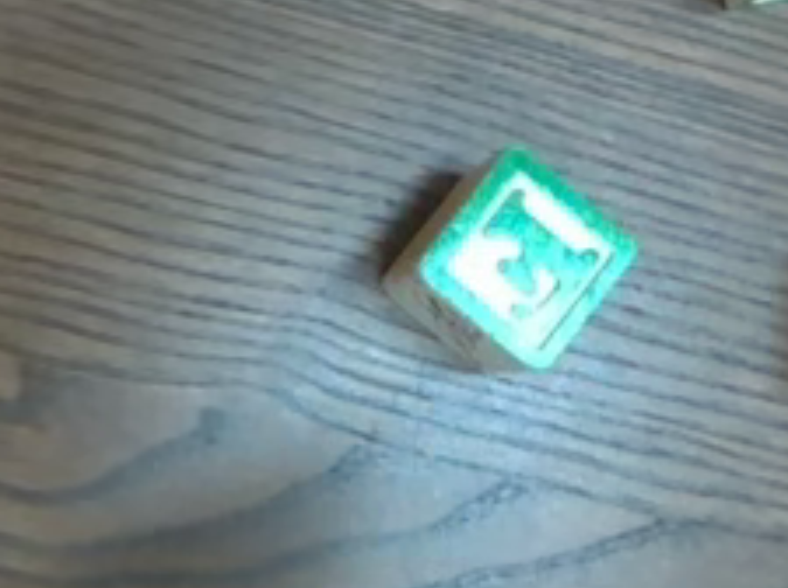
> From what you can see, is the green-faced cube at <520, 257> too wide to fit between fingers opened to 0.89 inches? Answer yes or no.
yes
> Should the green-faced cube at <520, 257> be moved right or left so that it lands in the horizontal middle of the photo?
left
